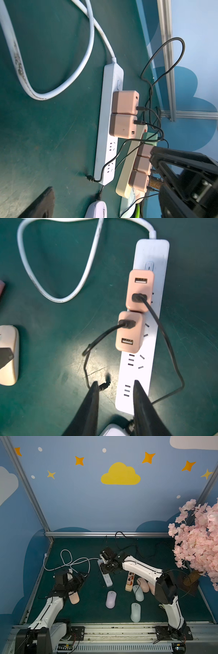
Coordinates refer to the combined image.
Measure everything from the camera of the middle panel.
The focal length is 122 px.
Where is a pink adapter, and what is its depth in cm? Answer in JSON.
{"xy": [139, 288], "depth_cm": 12.7}
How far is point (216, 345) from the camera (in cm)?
17.7
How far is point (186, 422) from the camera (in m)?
0.185
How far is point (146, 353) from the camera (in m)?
0.171
